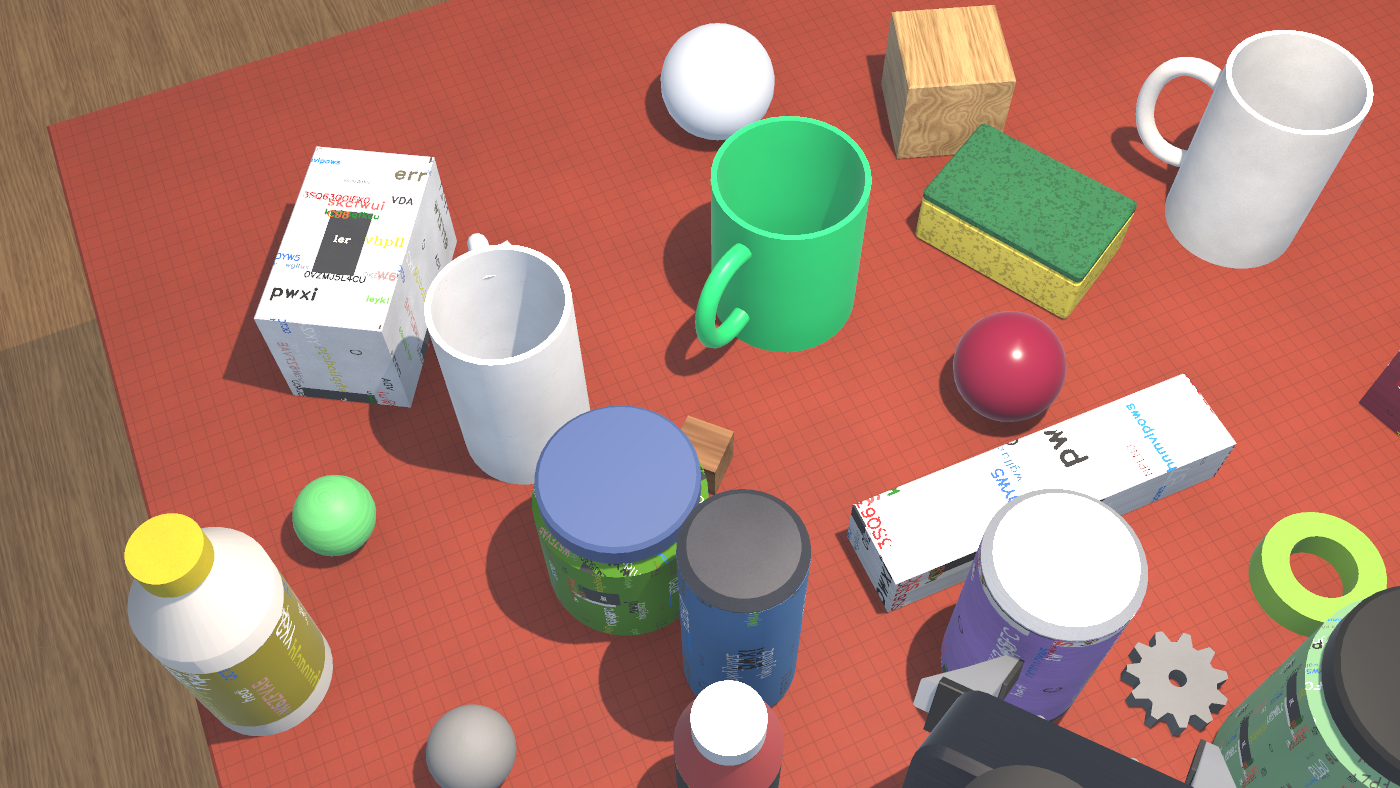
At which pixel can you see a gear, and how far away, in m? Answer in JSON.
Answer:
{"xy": [1170, 697], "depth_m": 0.618}

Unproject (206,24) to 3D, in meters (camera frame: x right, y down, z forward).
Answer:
(-0.674, -0.505, 1.843)

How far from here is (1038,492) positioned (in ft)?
1.81

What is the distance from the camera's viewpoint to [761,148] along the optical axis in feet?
2.30

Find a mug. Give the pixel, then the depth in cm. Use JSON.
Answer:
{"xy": [780, 270], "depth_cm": 66.9}

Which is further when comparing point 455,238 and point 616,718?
point 455,238

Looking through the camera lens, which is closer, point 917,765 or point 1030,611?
point 917,765

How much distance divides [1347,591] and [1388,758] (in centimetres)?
19.0

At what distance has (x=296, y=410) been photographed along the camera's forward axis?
2.350ft

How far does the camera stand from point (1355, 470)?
69.0 cm

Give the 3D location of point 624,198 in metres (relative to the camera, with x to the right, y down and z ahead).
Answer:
(-0.044, -0.114, 0.788)

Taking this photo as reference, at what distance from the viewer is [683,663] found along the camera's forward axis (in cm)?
63.1

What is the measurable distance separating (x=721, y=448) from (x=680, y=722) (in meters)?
0.16

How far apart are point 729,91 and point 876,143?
0.340ft

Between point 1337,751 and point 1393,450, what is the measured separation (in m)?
0.26

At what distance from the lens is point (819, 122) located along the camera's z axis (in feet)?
2.25

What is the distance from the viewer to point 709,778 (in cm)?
53.4

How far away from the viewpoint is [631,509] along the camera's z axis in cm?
57.8

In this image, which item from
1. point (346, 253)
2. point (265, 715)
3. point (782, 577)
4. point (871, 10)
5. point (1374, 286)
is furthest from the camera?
point (871, 10)
